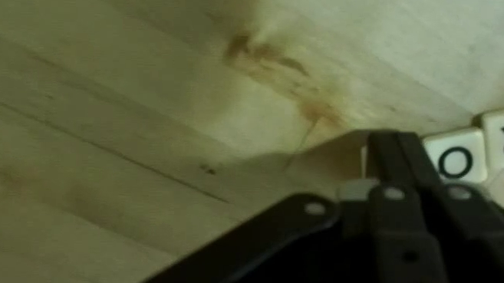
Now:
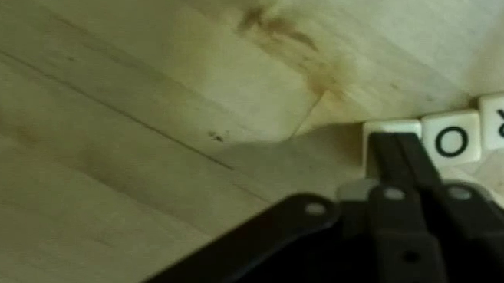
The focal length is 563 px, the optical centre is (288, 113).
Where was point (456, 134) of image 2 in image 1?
[460, 155]
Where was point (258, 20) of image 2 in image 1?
[244, 47]
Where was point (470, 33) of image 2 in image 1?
[469, 49]
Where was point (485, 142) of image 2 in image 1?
[491, 161]
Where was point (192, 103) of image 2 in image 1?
[181, 137]
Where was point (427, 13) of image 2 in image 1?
[423, 31]
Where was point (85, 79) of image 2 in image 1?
[67, 118]
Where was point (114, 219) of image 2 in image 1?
[108, 259]
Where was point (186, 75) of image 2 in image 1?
[172, 108]
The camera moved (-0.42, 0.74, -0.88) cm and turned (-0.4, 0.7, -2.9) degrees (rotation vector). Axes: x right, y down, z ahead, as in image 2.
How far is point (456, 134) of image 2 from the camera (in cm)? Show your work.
In image 1: (460, 155)
Lens distortion: small
Corrected for the turn = (460, 155) rotated by (0.4, -0.7, 2.9) degrees = (450, 159)
Shift in y = 159 - 134 = 25 px
Pixels from centre = 159 - 113 = 46 px
Depth = (focal length · move down - pixels from centre · move ahead) / shift = (563 · 0.74 - 46 · (-0.88)) / 25 = (416.62 - (-40.48)) / 25 = 457.1 / 25 = 18.3 cm
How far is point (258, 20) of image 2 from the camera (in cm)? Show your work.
In image 1: (244, 47)
Lens distortion: small
Corrected for the turn = (244, 47) rotated by (0.4, -0.7, 2.9) degrees = (241, 41)
Shift in y = 41 - 20 = 21 px
Pixels from centre = 41 - 113 = -72 px
Depth = (focal length · move down - pixels from centre · move ahead) / shift = (563 · 0.74 - (-72) · (-0.88)) / 21 = (416.62 - 63.36) / 21 = 353.26 / 21 = 16.8 cm
